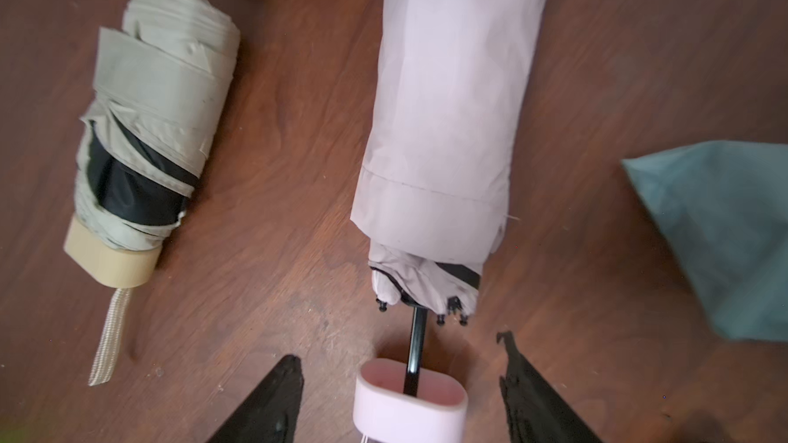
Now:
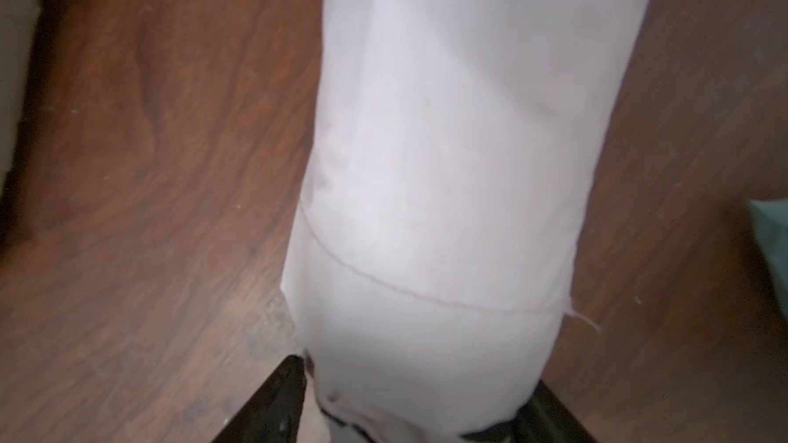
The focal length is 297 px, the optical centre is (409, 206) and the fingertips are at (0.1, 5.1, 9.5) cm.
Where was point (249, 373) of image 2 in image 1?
[326, 277]
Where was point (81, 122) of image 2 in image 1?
[243, 133]
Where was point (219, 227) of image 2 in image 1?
[312, 189]
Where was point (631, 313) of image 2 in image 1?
[562, 237]
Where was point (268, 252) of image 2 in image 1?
[340, 201]
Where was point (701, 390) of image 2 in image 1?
[615, 289]
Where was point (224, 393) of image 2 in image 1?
[310, 291]
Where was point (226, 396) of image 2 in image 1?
[311, 293]
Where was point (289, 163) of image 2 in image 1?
[353, 151]
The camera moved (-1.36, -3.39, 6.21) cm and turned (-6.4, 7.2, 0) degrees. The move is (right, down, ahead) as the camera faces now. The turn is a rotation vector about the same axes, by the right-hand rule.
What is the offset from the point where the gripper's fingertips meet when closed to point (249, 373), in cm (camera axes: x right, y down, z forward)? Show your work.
Match in image 1: (326, 277)
Lens distortion: small
Corrected for the turn = (326, 277) rotated by (6.4, -7.2, 0) degrees = (286, 245)
Parallax in y = 245 - 373 = -128 px
Pixels from centre = 245 - 206 = 39 px
Depth = (focal length * move down - pixels from centre * move ahead) / parallax = (297 * (-3.39) - 39 * 6.21) / (-128) = (-1006.83 - 242.19) / (-128) = -1249.02 / (-128) = 9.8 cm
Right of the camera: about -5.3 cm
Down from the camera: about 5.1 cm
From the fingertips = (right, down, depth) - fingertips = (-5.3, 5.1, 9.8) - (0.1, 5.1, 9.5) = (-5.4, 0.0, 0.3) cm
Is that point where the fingertips would close? no
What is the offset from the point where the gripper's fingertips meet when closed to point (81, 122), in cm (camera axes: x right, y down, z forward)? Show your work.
Match in image 1: (243, 133)
Lens distortion: small
Corrected for the turn = (243, 133) rotated by (6.4, -7.2, 0) degrees = (182, 89)
Parallax in x = 182 - 81 = 101 px
Pixels from centre = 182 - 409 = -227 px
Depth = (focal length * move right - pixels from centre * move ahead) / parallax = (297 * (-1.36) - (-227) * 6.21) / 101 = (-403.92 - (-1409.67)) / 101 = 1005.75 / 101 = 10.0 cm
Right of the camera = (x - centre x) * depth / focal length = (81 - 409) * 10.0 / 297 = -11.0 cm
Down from the camera = (y - centre y) * depth / focal length = (122 - 206) * 10.0 / 297 = -2.8 cm
From the fingertips = (right, down, depth) - fingertips = (-11.0, -2.8, 10.0) - (0.1, 5.1, 9.5) = (-11.1, -7.9, 0.5) cm
Is that point where the fingertips would close? no
